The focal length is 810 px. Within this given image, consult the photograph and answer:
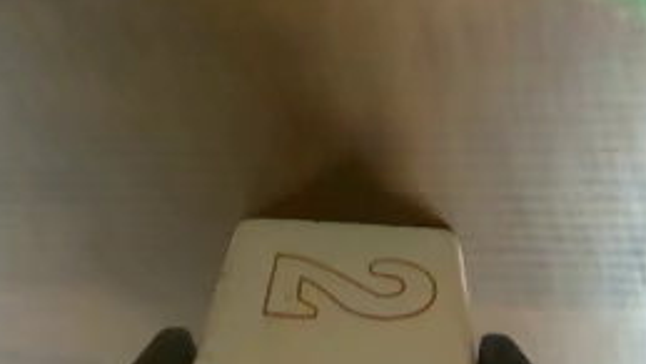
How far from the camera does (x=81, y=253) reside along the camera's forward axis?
0.389 ft

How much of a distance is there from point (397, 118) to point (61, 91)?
44 millimetres

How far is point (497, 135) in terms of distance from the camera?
10.5cm

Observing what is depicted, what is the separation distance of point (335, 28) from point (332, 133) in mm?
14

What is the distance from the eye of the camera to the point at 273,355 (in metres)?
0.085

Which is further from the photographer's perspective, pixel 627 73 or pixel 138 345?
pixel 138 345

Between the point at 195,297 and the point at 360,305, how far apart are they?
0.116ft

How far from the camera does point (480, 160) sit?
0.107 meters

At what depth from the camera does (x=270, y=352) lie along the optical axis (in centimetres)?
8.6

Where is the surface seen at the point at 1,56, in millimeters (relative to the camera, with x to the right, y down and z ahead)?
(-42, -16, 104)

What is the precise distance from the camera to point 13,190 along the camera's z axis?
0.114 meters

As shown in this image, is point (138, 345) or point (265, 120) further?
point (138, 345)

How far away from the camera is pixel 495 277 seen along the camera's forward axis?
0.116 metres

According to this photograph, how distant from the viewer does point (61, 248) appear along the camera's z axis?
0.388 ft

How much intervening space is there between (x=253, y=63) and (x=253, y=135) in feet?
0.034

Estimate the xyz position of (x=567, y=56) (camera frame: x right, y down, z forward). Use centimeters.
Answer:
(3.0, -1.6, 9.9)

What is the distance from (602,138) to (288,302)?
4.6 centimetres

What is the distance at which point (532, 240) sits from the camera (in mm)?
113

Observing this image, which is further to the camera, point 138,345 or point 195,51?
point 138,345

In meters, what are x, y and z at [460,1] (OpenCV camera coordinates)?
(0.017, -0.022, 0.096)
